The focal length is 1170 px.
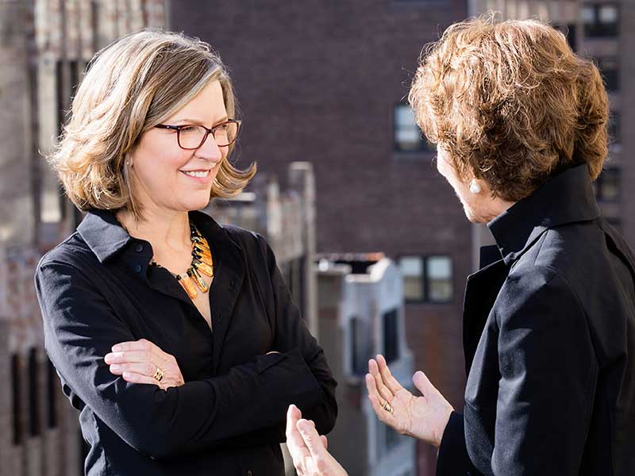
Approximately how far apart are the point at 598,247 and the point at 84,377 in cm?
145

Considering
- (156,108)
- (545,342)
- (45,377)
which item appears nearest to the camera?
(545,342)

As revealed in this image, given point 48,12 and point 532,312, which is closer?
point 532,312

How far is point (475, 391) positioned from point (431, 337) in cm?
3547

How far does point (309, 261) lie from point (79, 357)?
25933 mm

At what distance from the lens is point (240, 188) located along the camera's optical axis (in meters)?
3.95

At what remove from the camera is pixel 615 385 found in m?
2.78

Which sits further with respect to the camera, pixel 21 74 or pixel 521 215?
pixel 21 74

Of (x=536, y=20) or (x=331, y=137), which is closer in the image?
(x=536, y=20)

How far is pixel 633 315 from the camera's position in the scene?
9.48ft

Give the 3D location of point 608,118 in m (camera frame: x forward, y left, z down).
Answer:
(3.15, -0.78, -0.32)

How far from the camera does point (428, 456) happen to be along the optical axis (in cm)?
3750

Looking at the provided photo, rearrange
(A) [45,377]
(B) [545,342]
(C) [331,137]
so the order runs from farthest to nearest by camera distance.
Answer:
(C) [331,137] > (A) [45,377] > (B) [545,342]

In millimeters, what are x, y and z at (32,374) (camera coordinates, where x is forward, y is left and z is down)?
(16156, 3917, 1874)

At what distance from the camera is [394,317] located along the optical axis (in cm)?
3516

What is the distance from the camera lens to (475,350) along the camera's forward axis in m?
3.15

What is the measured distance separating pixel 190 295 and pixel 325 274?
27.9 metres

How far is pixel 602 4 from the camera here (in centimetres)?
4031

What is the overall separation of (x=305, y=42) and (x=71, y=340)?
116 ft

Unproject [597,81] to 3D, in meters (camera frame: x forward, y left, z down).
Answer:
(3.05, -0.73, -0.41)

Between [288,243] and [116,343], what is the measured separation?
23235mm

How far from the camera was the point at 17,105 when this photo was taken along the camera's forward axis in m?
16.8

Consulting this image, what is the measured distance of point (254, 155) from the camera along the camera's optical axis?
3891 cm
